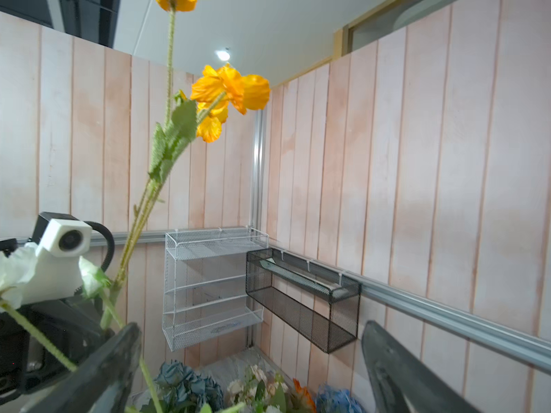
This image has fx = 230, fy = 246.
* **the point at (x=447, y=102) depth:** 49.6 centimetres
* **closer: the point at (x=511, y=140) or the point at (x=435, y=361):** the point at (x=511, y=140)
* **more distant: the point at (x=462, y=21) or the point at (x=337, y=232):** the point at (x=337, y=232)
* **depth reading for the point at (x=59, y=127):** 53.4 centimetres
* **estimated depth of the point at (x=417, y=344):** 52.7 centimetres
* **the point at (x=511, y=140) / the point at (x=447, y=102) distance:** 12.4 centimetres
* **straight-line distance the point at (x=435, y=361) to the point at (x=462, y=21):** 62.1 centimetres
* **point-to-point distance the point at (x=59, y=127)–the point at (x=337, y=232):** 78.8 centimetres
